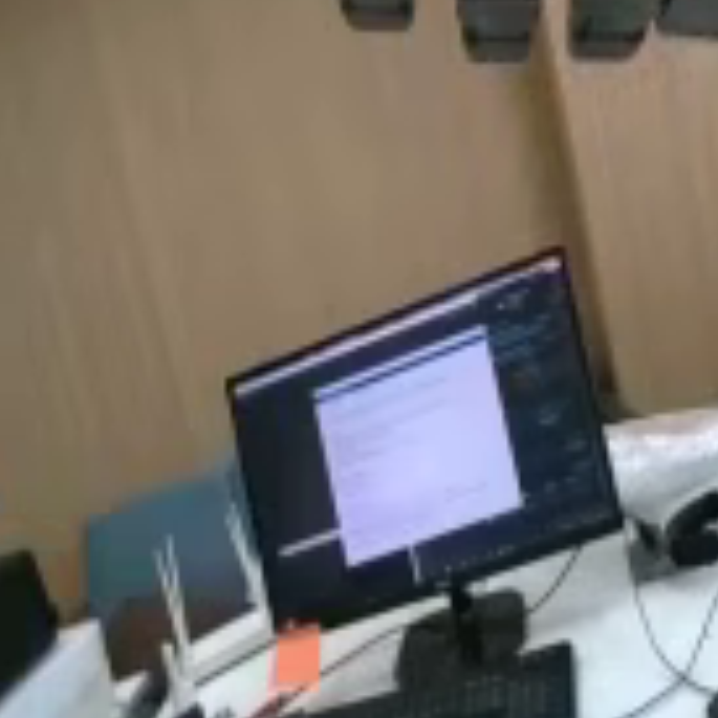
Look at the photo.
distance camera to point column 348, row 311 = 2817 millimeters
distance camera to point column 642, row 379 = 2432 millimeters
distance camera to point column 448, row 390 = 1074 millimeters
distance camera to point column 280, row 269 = 2840 millimeters
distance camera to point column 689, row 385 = 2414 millimeters
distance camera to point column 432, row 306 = 1081 millimeters
